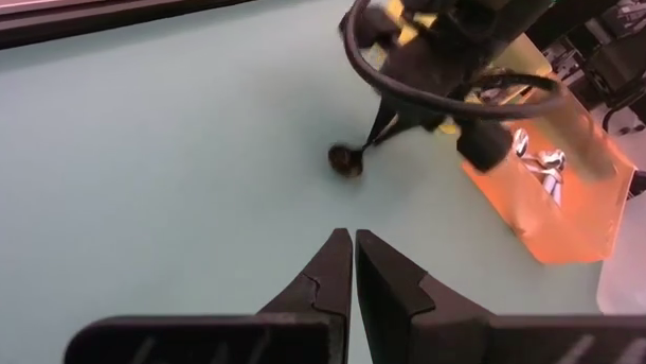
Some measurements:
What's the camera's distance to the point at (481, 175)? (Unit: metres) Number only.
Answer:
0.417
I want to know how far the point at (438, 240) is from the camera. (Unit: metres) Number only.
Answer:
0.358
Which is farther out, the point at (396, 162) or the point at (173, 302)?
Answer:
point at (396, 162)
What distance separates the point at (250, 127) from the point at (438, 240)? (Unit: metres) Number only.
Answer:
0.222
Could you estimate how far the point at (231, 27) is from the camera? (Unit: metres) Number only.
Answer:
0.359
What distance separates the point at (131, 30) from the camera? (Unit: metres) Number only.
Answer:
0.303
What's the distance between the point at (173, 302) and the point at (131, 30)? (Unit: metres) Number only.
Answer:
0.240
